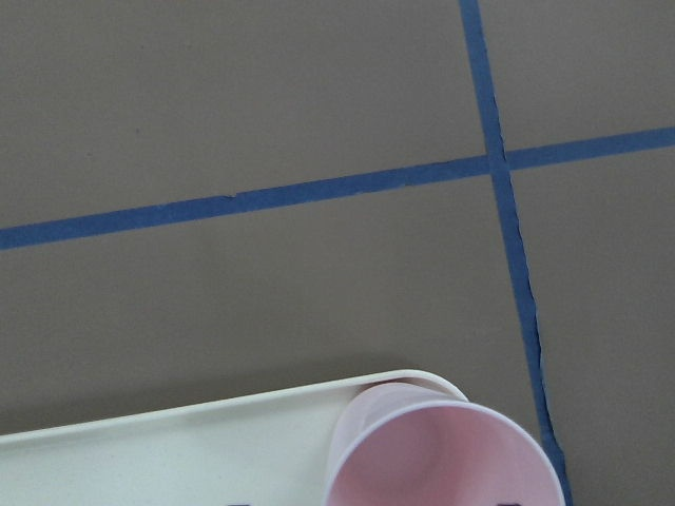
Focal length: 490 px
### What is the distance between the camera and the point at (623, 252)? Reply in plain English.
Approximately 9.8 in.

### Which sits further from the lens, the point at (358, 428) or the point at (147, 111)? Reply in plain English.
Probably the point at (147, 111).

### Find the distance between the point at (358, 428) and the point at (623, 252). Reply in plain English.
About 6.6 in apart.

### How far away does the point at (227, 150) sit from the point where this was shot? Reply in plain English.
Estimated at 9.3 in.

